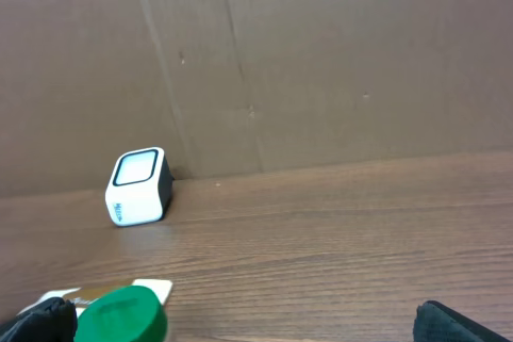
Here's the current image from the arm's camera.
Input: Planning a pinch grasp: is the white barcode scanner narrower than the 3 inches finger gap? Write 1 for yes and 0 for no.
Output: 0
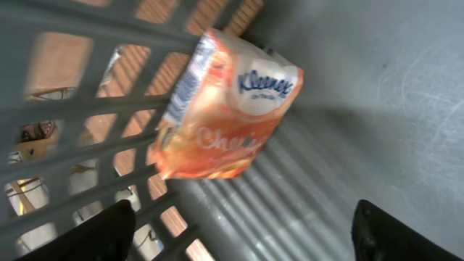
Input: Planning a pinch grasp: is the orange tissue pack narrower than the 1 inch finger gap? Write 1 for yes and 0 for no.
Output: 0
